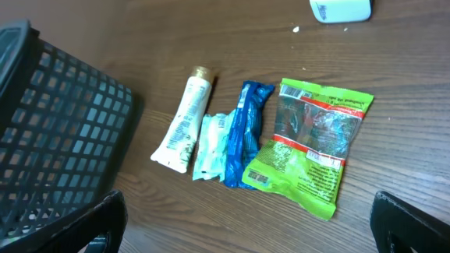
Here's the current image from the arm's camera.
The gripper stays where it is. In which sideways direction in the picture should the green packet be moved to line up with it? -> left
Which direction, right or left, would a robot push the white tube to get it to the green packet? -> right
